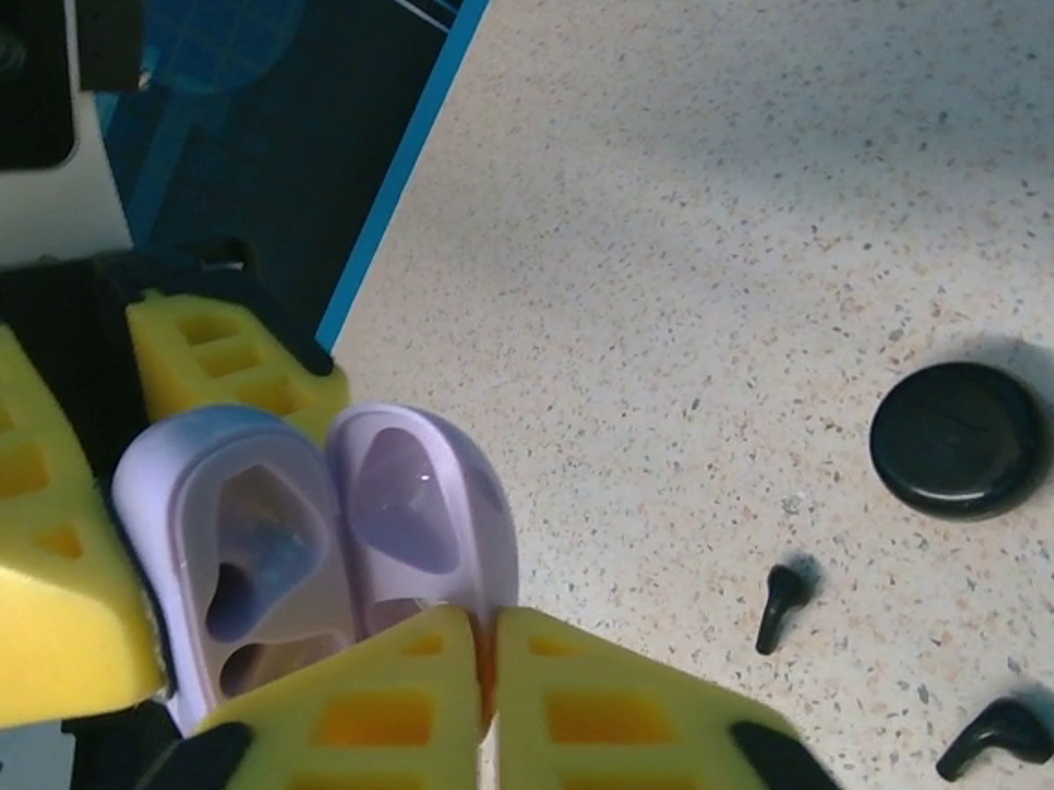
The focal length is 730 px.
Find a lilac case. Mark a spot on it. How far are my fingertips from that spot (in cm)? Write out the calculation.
Where the fingertips would meet: at (487, 645), depth ≈ 9.3 cm
Lilac case: at (279, 552), depth ≈ 8.8 cm
Forward = object depth - fingertip depth = 8.8 - 9.3 = -0.5 cm
Right of the fingertips ≈ -2.6 cm
Down from the fingertips ≈ -1.3 cm
Straight-line distance = √(forward² + right² + down²) = √((-0.5)² + (-2.6)² + (-1.3)²) = 2.9 cm
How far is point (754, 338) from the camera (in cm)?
30.3
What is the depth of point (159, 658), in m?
0.081
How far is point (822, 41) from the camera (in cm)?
31.8
